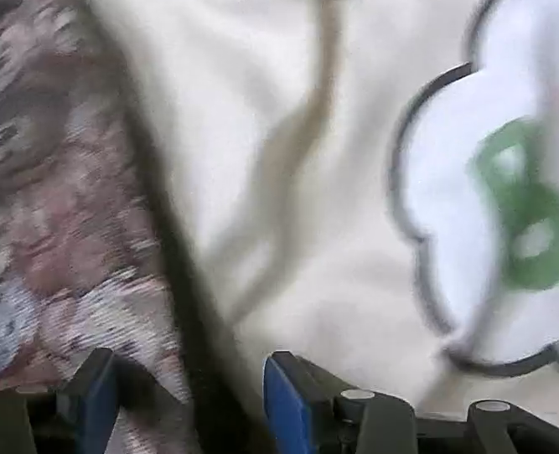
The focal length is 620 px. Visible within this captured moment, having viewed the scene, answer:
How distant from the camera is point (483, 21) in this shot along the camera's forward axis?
0.583 ft

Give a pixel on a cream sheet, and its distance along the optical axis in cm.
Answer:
(335, 68), 19.3 cm

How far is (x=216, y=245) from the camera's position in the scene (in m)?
0.186

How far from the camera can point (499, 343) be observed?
6.02 inches

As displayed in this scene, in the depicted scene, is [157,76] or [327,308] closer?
[327,308]

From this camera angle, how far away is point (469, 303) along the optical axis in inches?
6.17

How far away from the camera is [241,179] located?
191mm

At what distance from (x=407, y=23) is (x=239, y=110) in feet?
0.202

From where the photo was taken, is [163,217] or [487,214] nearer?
[487,214]

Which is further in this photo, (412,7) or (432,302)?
(412,7)

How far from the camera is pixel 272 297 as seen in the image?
180 millimetres

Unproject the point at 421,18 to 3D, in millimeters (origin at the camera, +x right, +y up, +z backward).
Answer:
(46, 65, -187)

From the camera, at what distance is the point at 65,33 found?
0.229 metres

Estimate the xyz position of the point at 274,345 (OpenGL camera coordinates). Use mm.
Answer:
(-1, -34, -175)

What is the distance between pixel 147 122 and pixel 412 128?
3.68 inches

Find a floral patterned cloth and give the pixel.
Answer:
(59,235)

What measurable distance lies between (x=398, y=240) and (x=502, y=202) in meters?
0.032

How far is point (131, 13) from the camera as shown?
236 millimetres

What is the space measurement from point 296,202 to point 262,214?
0.011 m
